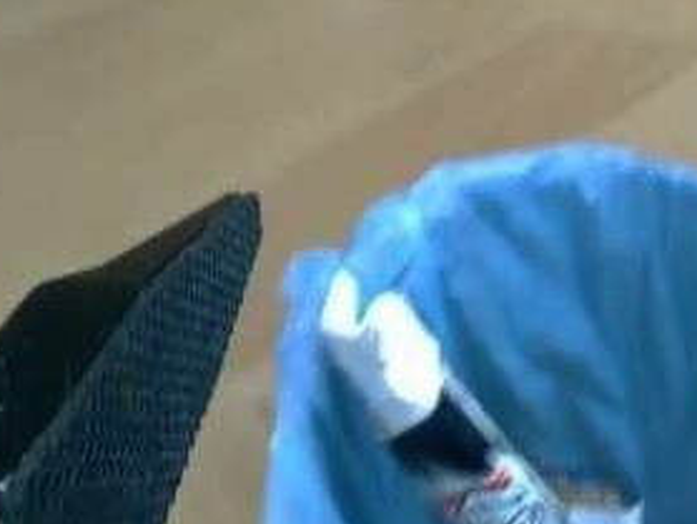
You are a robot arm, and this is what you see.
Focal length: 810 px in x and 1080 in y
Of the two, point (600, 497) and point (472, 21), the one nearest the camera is point (600, 497).
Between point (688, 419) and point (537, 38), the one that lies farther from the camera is point (537, 38).
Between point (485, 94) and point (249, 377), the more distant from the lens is point (485, 94).
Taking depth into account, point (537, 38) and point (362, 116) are 20.4cm apart.
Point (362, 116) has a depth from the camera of 78.0cm.
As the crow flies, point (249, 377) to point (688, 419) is 34.3cm.
